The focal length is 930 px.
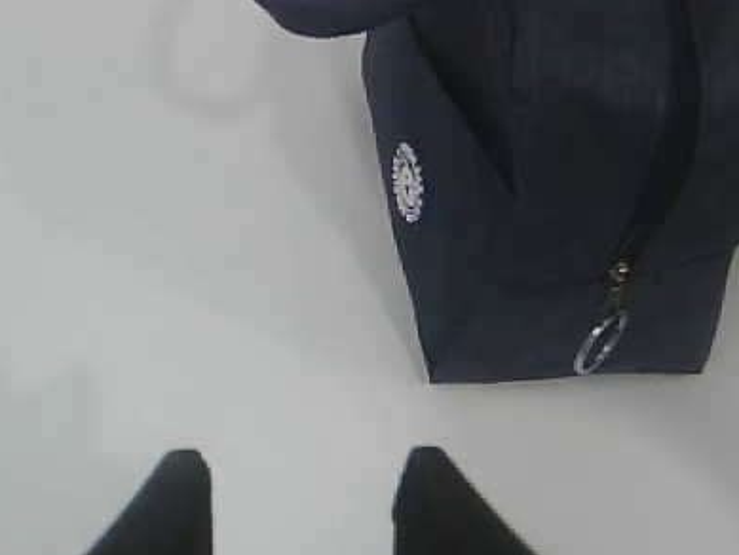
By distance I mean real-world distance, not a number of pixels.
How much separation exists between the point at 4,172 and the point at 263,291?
0.526 feet

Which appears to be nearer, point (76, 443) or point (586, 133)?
point (586, 133)

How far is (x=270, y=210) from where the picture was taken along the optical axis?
0.473 metres

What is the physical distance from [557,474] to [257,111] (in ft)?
0.823

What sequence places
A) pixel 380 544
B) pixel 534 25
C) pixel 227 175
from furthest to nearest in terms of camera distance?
pixel 227 175 > pixel 380 544 > pixel 534 25

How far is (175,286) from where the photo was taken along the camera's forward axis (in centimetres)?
44.4

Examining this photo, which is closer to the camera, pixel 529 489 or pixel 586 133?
pixel 586 133

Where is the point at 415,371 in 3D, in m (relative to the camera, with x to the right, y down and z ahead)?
(0.020, 0.042, 0.423)

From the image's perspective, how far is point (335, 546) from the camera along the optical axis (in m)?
0.375

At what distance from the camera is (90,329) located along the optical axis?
16.89 inches

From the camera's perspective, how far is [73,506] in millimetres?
380

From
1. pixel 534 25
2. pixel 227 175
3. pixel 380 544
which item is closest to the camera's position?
pixel 534 25

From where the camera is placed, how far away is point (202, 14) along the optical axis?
1.832 ft

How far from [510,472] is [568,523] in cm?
3.0

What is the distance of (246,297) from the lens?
442 millimetres

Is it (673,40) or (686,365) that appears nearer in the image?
(673,40)

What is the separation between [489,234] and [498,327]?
0.143 feet

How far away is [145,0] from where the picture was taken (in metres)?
0.564

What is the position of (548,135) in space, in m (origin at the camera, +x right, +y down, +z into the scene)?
(0.055, -0.044, 0.299)

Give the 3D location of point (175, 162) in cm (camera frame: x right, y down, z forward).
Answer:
(-10.3, -6.1, 49.0)

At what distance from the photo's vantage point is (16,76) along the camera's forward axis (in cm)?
52.3

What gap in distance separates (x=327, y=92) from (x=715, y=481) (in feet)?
0.911

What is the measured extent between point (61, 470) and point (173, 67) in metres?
0.249
